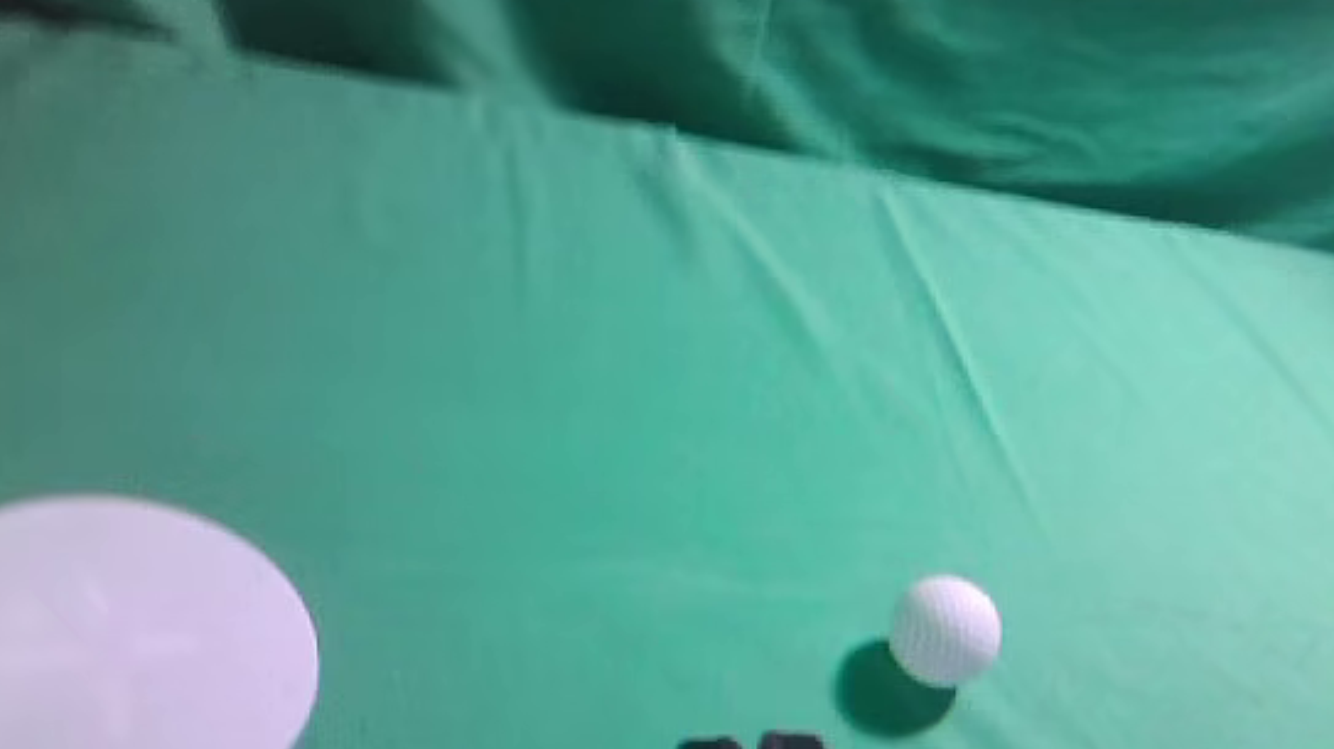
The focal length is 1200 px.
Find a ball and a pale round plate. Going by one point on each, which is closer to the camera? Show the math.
Ball: pixel (947, 627), depth ≈ 42.2 cm
Pale round plate: pixel (133, 651), depth ≈ 35.7 cm
Comparison: 35.7 < 42.2
Closer: pale round plate
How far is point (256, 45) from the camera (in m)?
0.653
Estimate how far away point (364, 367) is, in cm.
48.6
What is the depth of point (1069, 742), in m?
0.450
